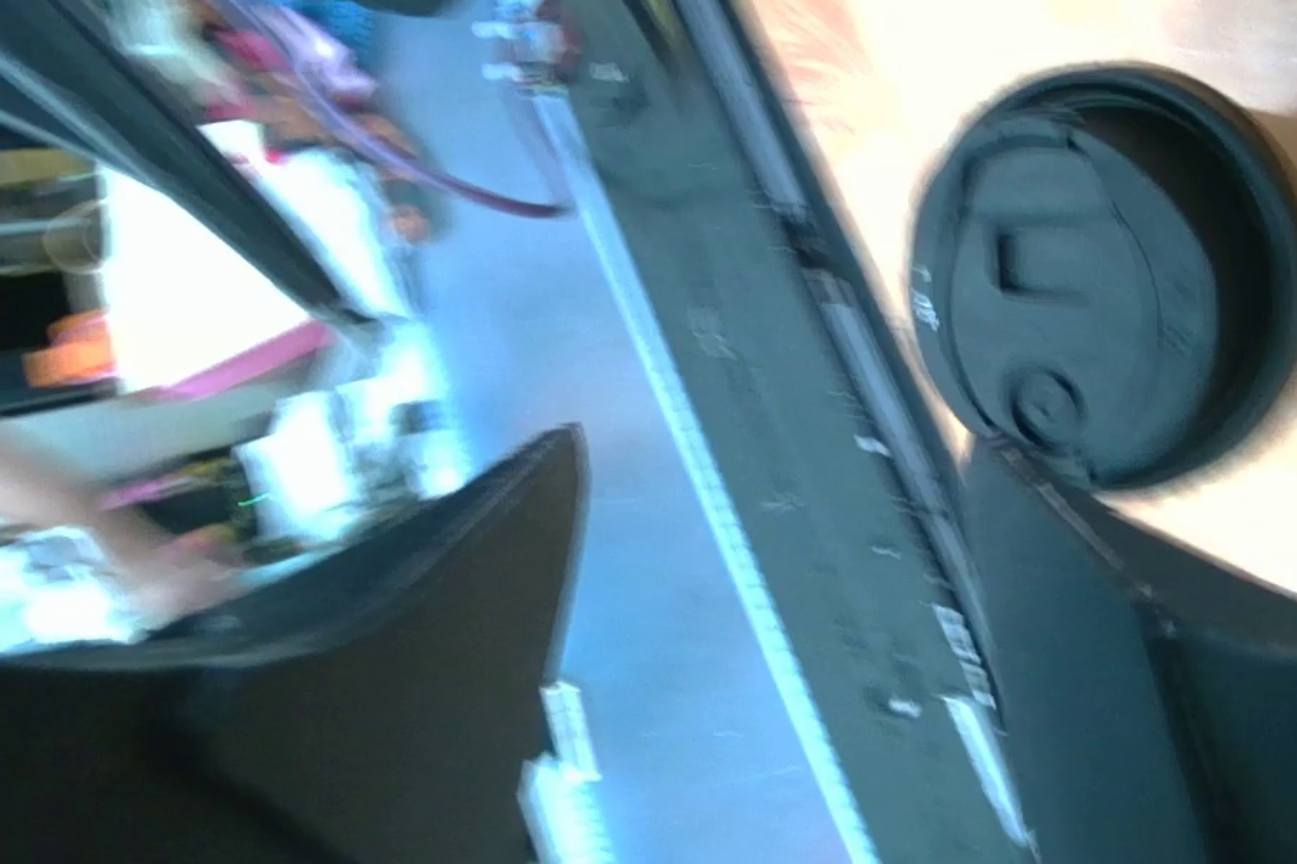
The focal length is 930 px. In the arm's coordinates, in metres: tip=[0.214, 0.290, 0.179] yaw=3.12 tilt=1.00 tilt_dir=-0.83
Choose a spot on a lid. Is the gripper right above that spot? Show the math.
Lid: pixel (1109, 280)
Going straight down, the gripper lands at: (1011, 374)
Offset right in the image ~ 0.022 m
Offset up in the image ~ 0.022 m
Image right, in the arm's axes = (cos(yaw), sin(yaw)) = (cos(3.12), sin(3.12)) = (-1.000, 0.022)
Image up, in the arm's axes = (-sin(yaw), cos(yaw)) = (-0.022, -1.000)
Move = offset right * image right + offset up * image up = 0.022 * (-1.000, 0.022) + 0.022 * (-0.022, -1.000) = (-0.022, -0.022) m
Goal = tip + move = (0.214, 0.290) + (-0.022, -0.022) = (0.192, 0.268) m
Length of the move = sqrt((-0.022)**2 + (-0.022)**2) = 0.031 m
Lined up (within 0.02 m)? 0.031 >= 0.02, so no
